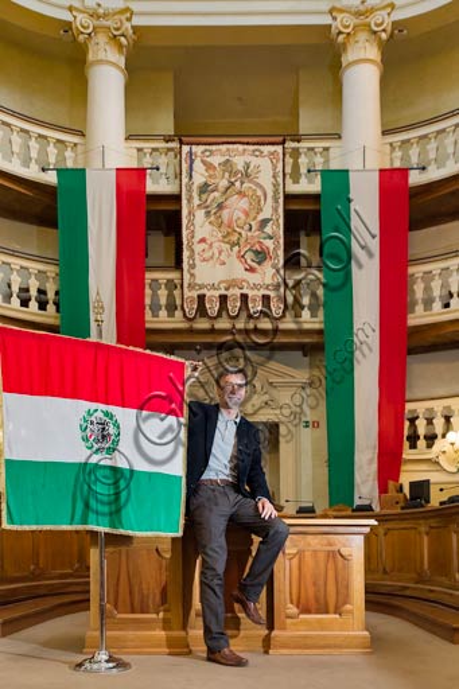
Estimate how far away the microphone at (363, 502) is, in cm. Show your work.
Edges: (352, 509), (374, 509)
True size parallel to the image plane ≈ 27.4 cm
Size in pixels = 374 − 352 = 22 px
Focal length ≈ 870 px
Depth = focal length × true size / size in pixels = 870 × 27.4 / 22 = 1083.5 cm
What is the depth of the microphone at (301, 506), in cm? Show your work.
Edges: (284, 502), (314, 505)
True size parallel to the image plane ≈ 38.6 cm
Size in pixels = √((314 − 284)² + (505 − 502)²) = 30 px
Depth = focal length × true size / size in pixels = 870 × 38.6 / 30 = 1119.4 cm
